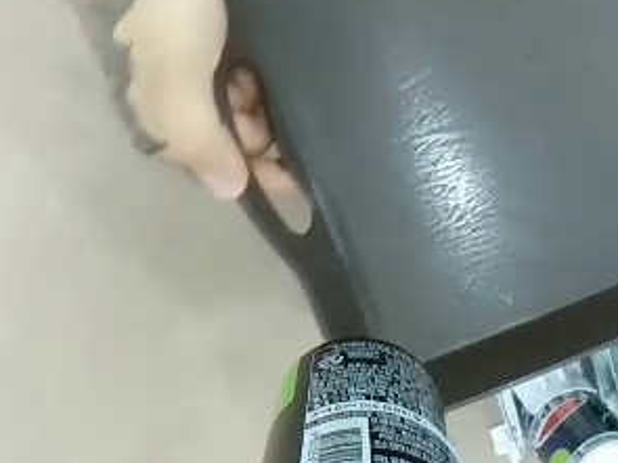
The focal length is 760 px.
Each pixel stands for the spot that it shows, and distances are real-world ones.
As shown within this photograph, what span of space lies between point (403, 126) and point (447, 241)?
0.063 meters

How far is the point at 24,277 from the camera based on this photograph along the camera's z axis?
52.9 cm

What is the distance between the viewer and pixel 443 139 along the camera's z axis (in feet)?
1.240

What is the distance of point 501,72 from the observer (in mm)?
372

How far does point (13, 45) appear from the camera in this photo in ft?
1.653

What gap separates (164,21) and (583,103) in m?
0.215

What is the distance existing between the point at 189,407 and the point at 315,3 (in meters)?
0.314

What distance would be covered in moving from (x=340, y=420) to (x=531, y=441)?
1.206 ft

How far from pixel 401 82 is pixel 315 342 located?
8.90 inches

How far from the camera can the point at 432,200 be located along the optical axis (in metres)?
0.383

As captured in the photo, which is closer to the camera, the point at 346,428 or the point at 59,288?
the point at 346,428

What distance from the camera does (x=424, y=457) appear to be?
0.498 feet

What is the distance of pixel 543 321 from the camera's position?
390 mm

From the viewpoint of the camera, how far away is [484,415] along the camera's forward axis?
0.546 m

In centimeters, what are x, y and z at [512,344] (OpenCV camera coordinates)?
(10.7, 5.8, 38.7)

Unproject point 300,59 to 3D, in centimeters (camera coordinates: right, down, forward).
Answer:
(-0.3, -8.6, 37.3)

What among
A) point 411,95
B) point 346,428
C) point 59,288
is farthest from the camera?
point 59,288

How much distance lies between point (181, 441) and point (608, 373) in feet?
1.048

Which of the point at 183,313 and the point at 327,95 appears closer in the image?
the point at 327,95

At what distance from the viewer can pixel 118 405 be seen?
1.784 feet

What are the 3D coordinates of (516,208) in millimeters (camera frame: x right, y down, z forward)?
(107, -13, 383)

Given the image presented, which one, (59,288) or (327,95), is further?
(59,288)

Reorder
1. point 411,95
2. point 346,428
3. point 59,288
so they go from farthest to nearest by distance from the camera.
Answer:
point 59,288 → point 411,95 → point 346,428
